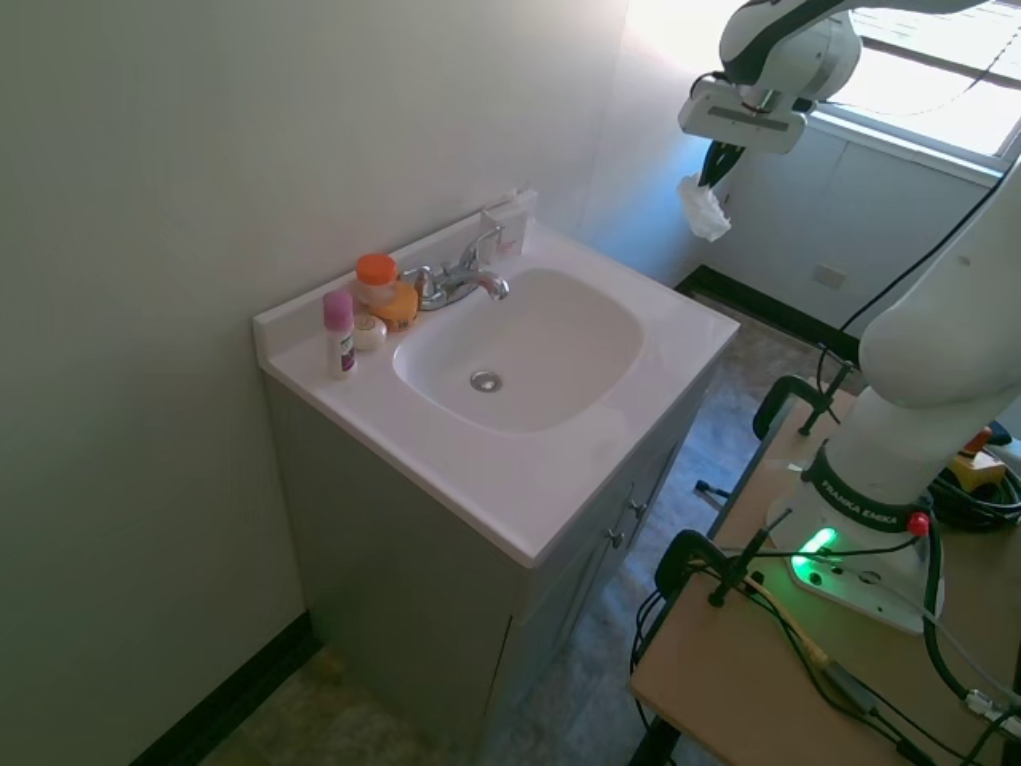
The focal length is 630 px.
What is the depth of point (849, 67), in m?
0.798
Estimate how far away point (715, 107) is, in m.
0.957
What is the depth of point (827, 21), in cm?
78.3
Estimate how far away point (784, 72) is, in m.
0.798
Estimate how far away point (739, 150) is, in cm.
102.5
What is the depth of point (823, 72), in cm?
80.0
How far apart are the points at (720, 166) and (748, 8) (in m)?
0.294
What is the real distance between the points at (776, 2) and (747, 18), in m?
0.043
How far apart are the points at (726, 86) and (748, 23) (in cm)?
17.6
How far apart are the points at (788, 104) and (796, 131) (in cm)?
6.8
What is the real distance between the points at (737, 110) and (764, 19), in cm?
21.8
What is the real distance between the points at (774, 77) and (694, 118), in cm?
17.2
